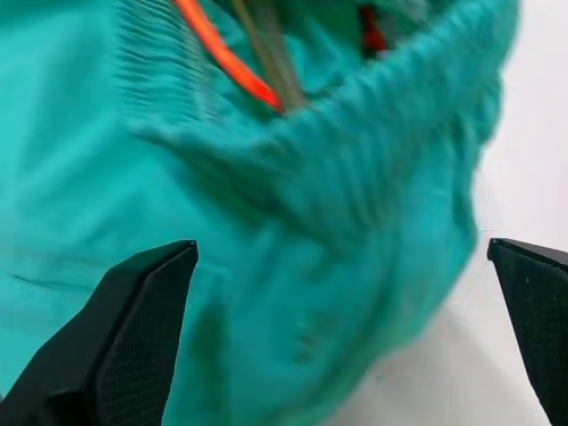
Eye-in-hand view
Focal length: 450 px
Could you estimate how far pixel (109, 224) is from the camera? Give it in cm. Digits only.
12.2
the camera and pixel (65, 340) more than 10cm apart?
no
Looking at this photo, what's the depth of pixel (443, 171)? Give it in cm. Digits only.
11.0
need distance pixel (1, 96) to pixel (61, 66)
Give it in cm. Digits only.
1.9
